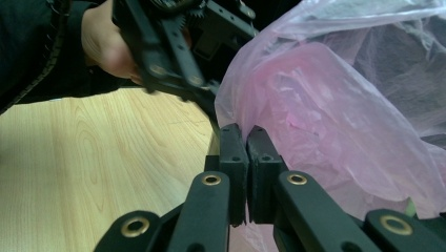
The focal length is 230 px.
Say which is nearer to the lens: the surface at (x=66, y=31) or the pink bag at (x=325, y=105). the pink bag at (x=325, y=105)
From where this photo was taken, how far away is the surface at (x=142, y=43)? 13.0 centimetres
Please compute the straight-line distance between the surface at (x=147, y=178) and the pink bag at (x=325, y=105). 31.0 centimetres
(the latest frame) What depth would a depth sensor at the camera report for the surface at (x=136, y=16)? 13.2 centimetres
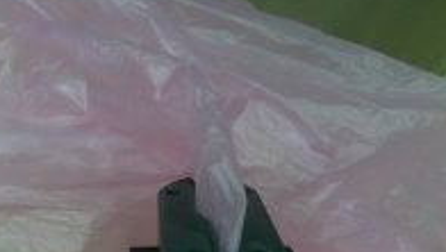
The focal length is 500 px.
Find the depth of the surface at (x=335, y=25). 18.8 centimetres
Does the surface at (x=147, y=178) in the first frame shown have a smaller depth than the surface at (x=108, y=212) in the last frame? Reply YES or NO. NO
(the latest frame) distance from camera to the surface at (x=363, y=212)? 16.6 centimetres
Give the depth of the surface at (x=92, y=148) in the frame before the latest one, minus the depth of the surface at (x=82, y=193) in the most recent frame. 24.5 centimetres
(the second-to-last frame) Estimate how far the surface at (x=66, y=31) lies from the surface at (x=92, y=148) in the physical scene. 24.0 centimetres
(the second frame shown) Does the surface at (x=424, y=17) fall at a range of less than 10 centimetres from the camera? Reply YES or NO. NO
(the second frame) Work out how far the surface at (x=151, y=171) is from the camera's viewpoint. 14.4 centimetres
